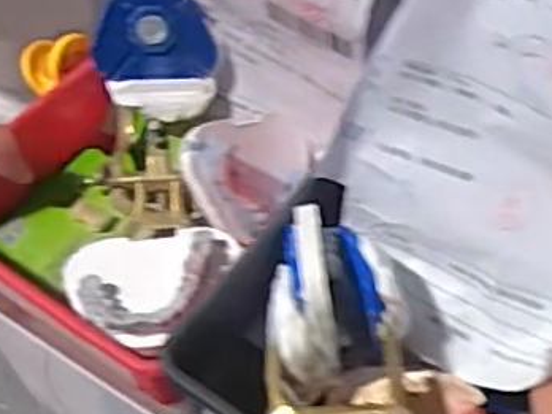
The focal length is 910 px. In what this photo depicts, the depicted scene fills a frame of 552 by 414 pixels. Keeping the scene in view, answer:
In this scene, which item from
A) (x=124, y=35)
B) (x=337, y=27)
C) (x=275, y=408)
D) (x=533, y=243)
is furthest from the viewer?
(x=124, y=35)

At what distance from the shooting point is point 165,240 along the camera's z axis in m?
0.45

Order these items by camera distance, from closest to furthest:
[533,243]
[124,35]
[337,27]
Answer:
1. [533,243]
2. [337,27]
3. [124,35]

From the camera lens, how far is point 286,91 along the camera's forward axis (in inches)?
19.44

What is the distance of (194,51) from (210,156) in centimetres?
7.0

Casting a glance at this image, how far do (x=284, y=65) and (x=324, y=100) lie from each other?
0.090ft

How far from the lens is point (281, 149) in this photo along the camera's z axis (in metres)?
0.52

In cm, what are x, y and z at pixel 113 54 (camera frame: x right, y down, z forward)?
(-8.6, -8.1, 49.0)

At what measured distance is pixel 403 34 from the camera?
0.38 metres

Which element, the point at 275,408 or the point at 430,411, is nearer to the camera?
the point at 275,408

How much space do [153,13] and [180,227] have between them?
4.48 inches

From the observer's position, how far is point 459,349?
40.3cm

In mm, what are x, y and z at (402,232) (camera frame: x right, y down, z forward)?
(57, 12, 411)

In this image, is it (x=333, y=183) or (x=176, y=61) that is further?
(x=176, y=61)

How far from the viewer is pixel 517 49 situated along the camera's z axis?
0.36 m

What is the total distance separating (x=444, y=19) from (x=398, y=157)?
6.2cm

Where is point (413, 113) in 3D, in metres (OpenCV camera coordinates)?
(0.059, -0.040, 0.390)

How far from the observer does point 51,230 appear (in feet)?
1.55

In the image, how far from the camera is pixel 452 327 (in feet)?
1.33

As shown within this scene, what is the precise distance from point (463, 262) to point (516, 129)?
0.212 feet

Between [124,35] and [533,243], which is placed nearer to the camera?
[533,243]

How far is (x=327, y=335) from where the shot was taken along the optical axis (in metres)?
0.37

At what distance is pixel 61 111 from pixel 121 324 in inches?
5.40
